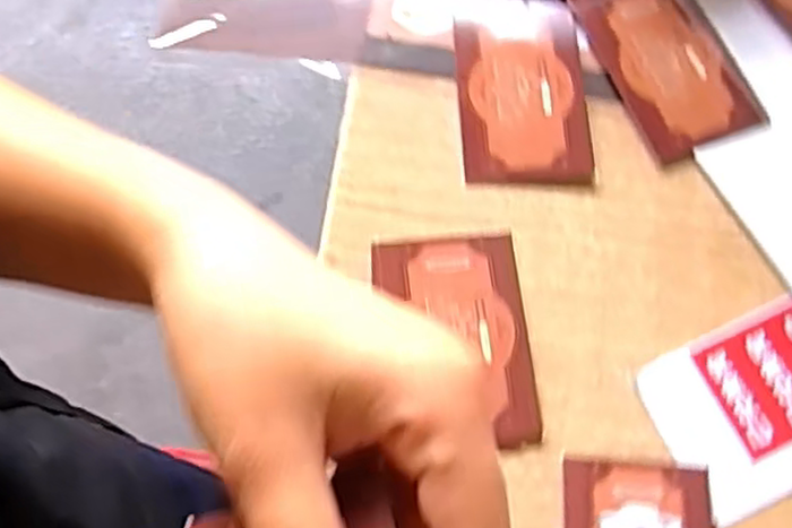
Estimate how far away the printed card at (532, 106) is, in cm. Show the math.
Endpoints: (523, 3), (523, 185)
Actual size ≈ 7.8 cm
Size in the image = 185 - 3 = 182 px
Focal length ≈ 800 px
Depth = focal length × actual size / size in the image = 800 × 7.8 / 182 = 34.3 cm
